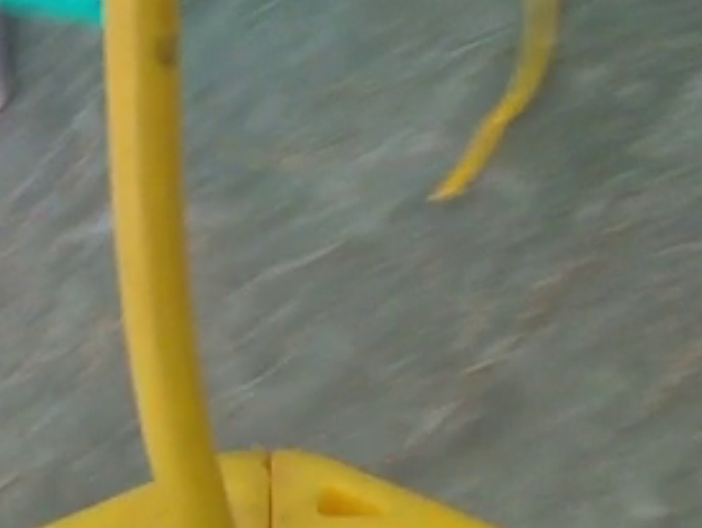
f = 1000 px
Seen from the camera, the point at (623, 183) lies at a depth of 0.188 meters.
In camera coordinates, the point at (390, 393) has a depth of 0.199 meters.
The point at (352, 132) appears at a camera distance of 0.216 meters.
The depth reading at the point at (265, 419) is 0.210 meters.
